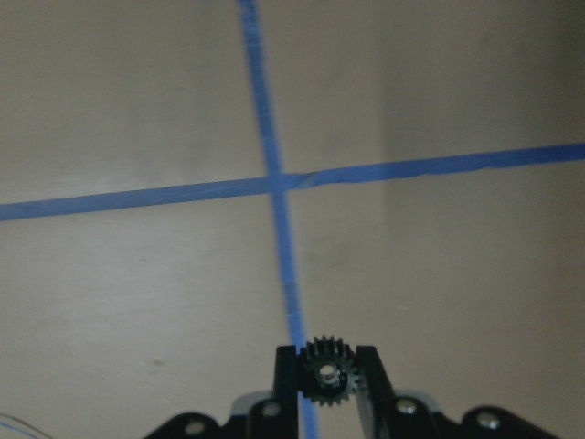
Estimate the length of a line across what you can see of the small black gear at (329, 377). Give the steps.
Actual span ≈ 2.2 cm
Edges: (328, 338), (330, 405)
Span in the image = √((330 - 328)² + (405 - 338)²) = 67 px
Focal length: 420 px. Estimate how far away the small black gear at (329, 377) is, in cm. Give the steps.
Depth = focal length × actual span / span in the image = 420 × 2.2 / 67 = 13.8 cm
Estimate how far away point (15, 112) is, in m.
0.238
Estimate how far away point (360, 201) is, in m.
0.254
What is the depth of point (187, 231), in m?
0.259
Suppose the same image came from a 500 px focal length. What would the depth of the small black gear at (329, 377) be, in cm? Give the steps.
Depth = focal length × actual span / span in the image = 500 × 2.2 / 67 = 16.4 cm
